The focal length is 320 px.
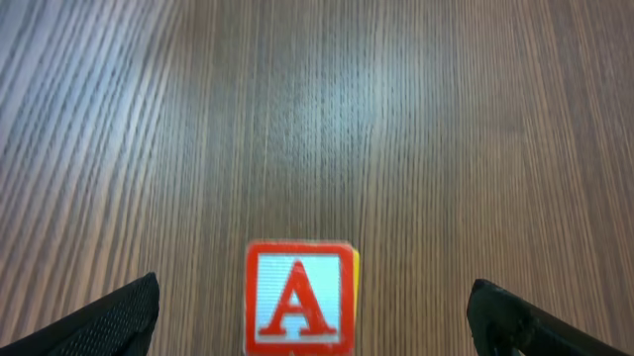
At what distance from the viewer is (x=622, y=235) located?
0.188 meters

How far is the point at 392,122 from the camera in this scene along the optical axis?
195mm

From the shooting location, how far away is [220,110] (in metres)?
0.191

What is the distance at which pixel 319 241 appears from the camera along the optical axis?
0.585 ft

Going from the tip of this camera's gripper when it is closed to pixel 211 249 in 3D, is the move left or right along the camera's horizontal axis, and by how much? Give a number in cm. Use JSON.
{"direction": "left", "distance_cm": 5.6}

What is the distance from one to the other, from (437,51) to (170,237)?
0.197m

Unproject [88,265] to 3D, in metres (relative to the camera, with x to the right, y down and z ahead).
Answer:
(-0.120, 0.047, 0.170)

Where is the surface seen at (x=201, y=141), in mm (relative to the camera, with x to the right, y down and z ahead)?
(-65, -20, 186)

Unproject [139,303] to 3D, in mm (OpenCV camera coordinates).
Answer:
(-47, 34, 85)

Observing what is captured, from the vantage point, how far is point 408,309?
0.569 ft

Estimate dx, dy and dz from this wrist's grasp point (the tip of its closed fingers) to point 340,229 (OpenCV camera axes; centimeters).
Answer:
(1.5, -0.5, 8.5)

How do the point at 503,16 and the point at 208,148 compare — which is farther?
the point at 503,16

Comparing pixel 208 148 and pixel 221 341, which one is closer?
pixel 221 341

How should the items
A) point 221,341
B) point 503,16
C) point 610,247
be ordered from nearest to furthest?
1. point 221,341
2. point 610,247
3. point 503,16

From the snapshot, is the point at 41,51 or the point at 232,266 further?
the point at 41,51

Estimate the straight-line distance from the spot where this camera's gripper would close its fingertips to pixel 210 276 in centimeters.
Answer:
9.7

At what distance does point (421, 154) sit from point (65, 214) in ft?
0.669

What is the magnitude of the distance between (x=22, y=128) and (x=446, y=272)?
0.256m

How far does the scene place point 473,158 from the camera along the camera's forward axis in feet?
0.632

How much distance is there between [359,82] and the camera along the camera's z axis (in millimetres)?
199

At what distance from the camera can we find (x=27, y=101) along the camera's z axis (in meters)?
0.187

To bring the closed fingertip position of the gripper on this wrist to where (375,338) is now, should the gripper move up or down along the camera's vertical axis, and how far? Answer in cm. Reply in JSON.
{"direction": "down", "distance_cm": 5.1}

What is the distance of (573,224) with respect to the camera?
187mm

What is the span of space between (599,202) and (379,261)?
0.140 meters

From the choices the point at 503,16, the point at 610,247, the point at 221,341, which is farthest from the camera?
the point at 503,16

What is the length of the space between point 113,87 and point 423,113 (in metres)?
0.188

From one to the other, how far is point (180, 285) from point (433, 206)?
14.7 centimetres
